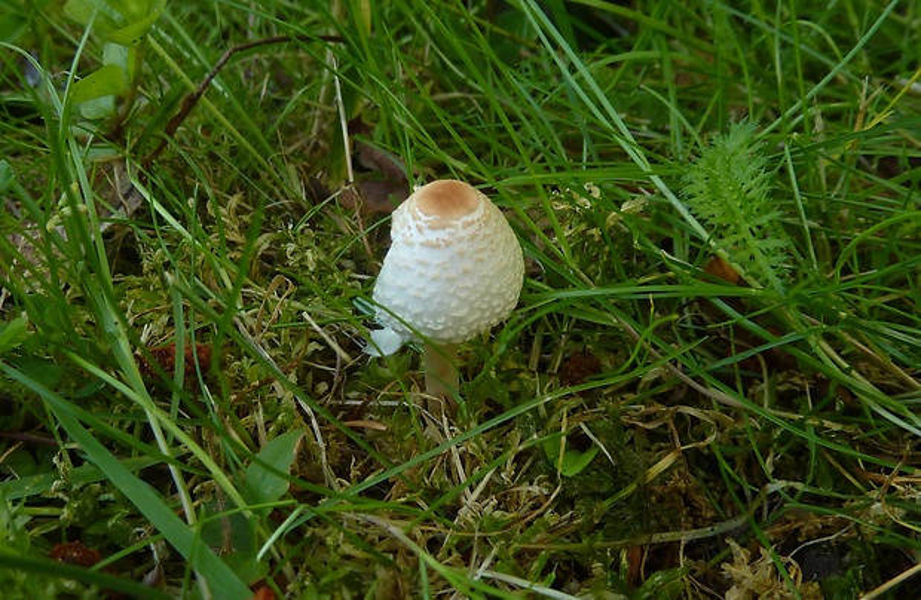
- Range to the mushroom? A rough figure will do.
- 24cm
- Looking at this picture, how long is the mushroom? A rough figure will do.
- 5cm
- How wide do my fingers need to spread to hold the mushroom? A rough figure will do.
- 3cm
